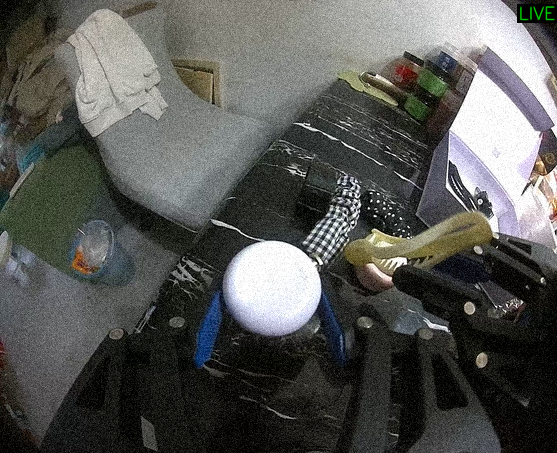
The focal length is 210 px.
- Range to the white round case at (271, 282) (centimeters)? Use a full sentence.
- In camera coordinates, the white round case at (271, 282) has a depth of 9.5 centimeters.
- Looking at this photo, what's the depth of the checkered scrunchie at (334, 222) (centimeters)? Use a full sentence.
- The checkered scrunchie at (334, 222) is at a depth of 15.8 centimeters.
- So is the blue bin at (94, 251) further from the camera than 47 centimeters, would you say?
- Yes
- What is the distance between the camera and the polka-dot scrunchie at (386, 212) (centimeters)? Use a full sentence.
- The distance from the camera to the polka-dot scrunchie at (386, 212) is 19.1 centimeters.
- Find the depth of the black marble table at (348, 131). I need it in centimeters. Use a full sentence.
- From the lens, the black marble table at (348, 131) is about 28.8 centimeters away.
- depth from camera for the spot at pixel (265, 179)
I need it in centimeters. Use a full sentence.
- Relative to the camera, the spot at pixel (265, 179) sits at a depth of 21.8 centimeters.
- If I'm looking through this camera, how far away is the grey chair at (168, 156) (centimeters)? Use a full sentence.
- The camera sees the grey chair at (168, 156) at a depth of 58.0 centimeters.
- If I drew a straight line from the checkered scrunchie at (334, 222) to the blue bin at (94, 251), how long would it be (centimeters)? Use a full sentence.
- distance from the checkered scrunchie at (334, 222) to the blue bin at (94, 251) is roughly 84.7 centimeters
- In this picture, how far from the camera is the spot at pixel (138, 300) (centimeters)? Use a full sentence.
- The distance from the camera to the spot at pixel (138, 300) is 77.9 centimeters.
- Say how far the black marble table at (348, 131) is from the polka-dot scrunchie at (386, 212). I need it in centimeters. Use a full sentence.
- The segment joining the black marble table at (348, 131) and the polka-dot scrunchie at (386, 212) has a length of 15.9 centimeters.
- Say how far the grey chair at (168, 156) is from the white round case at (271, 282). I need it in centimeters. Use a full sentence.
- The straight-line distance between the grey chair at (168, 156) and the white round case at (271, 282) is 62.4 centimeters.
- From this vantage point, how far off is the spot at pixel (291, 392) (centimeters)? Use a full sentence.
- The image puts the spot at pixel (291, 392) at a depth of 12.1 centimeters.
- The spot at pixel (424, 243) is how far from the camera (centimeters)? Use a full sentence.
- The spot at pixel (424, 243) has a depth from the camera of 10.0 centimeters.
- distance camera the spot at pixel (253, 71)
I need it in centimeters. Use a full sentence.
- From the look of it, the spot at pixel (253, 71) is 61.6 centimeters from the camera.
